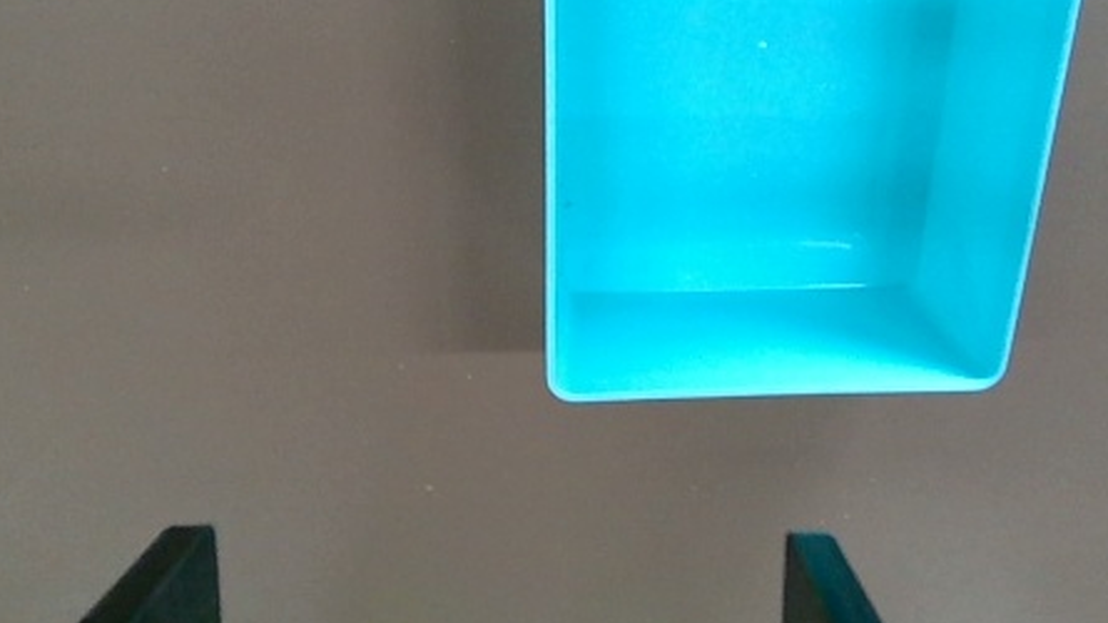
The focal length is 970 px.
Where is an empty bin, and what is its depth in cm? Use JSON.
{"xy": [972, 51], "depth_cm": 51.7}
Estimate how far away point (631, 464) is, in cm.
63.2
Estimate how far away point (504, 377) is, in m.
0.603
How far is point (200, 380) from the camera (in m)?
0.592
